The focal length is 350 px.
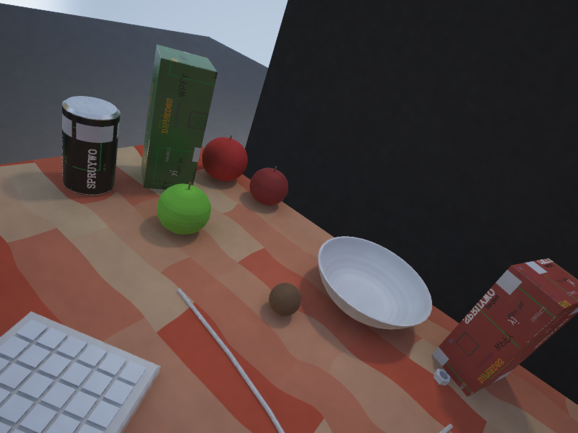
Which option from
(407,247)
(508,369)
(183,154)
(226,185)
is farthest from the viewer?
(407,247)

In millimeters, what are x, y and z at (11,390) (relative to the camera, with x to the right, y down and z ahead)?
(-210, 132, 268)

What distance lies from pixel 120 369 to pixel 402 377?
309 millimetres

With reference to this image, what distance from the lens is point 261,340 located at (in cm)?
39.6

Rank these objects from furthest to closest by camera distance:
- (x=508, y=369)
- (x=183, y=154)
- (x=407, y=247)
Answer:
(x=407, y=247), (x=183, y=154), (x=508, y=369)

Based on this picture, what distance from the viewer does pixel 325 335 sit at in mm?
434

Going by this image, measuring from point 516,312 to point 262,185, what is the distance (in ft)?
1.29

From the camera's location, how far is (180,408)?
0.31 meters

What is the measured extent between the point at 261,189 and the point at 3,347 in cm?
39.3

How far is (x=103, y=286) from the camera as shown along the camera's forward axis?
386 millimetres

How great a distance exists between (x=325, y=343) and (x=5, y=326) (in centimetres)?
32.2

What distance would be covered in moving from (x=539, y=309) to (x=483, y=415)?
0.493 feet

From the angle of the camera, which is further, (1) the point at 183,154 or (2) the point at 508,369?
(1) the point at 183,154

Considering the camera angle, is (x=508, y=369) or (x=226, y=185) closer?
(x=508, y=369)

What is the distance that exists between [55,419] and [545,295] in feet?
1.47

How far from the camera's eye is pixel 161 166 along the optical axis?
545 mm

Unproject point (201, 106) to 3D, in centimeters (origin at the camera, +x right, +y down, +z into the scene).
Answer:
(-12.6, -15.9, 51.1)

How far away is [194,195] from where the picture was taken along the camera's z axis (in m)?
0.47

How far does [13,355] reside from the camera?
28.5cm

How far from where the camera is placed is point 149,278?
1.362 ft

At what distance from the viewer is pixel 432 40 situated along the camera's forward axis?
2.116 feet

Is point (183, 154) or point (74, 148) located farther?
point (183, 154)

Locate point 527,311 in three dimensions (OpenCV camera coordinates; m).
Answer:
(0.251, 0.100, 0.371)
